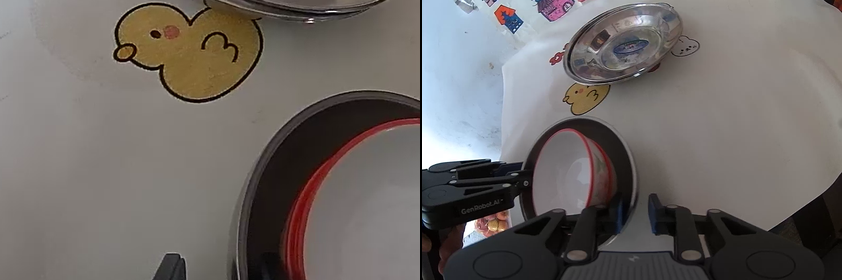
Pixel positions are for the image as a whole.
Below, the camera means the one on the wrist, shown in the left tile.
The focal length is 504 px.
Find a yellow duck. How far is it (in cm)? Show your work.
Pixel: (191, 54)
Edges: (115, 45), (258, 62)
Apparent span = sqrt((258 - 115)^2 + (62 - 45)^2) = 144 px
Physical span: about 6.7 cm
Distance from the camera = focal length * physical span / apparent span = 504 * 6.7 / 144 = 23.5 cm
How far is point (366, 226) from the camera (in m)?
0.15
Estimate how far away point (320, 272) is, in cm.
14.4
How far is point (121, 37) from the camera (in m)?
0.22
